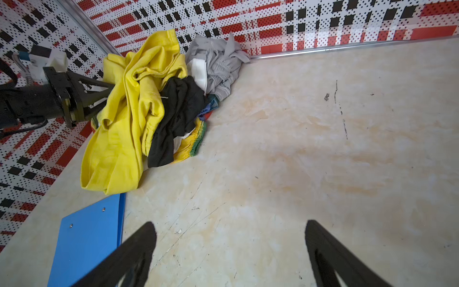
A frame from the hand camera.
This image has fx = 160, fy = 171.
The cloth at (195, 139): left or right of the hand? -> Left, no doubt.
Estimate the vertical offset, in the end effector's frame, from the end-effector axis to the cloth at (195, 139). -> Shift 7.8 cm down.
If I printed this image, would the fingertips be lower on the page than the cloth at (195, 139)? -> Yes.
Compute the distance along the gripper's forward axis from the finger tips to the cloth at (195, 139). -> I'd say 27.4 cm.
